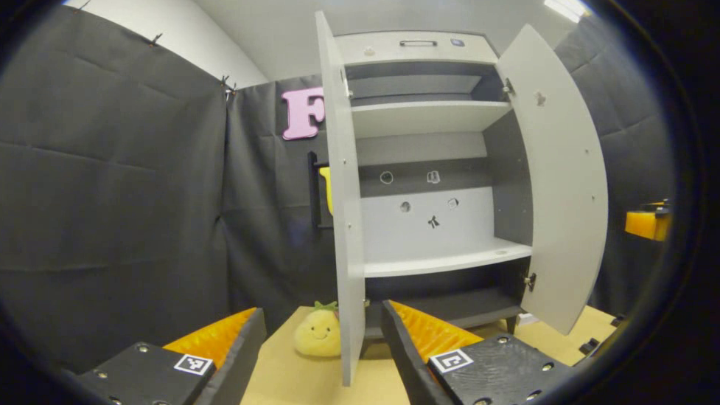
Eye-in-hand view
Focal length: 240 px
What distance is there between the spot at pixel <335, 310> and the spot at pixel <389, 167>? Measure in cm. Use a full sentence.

The distance of the spot at pixel <335, 310> from the spot at pixel <389, 167> is about 59.2 cm.

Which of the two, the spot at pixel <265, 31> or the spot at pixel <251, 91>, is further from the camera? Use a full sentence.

In terms of distance to the camera, between the spot at pixel <265, 31> and the spot at pixel <251, 91> the larger belongs to the spot at pixel <265, 31>.

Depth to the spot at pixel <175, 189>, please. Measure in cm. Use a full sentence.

The range from the camera to the spot at pixel <175, 189> is 71.8 cm.

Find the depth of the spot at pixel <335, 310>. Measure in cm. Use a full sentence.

The distance from the camera to the spot at pixel <335, 310> is 71.0 cm.

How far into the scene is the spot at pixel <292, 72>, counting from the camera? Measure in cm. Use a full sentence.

The spot at pixel <292, 72> sits 247.1 cm from the camera.

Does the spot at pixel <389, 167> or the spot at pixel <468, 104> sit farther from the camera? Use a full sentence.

Out of the spot at pixel <389, 167> and the spot at pixel <468, 104>, the one further from the camera is the spot at pixel <389, 167>.

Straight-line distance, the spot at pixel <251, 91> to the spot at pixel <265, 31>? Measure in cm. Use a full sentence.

The spot at pixel <265, 31> lies at a distance from the spot at pixel <251, 91> of about 129.0 cm.

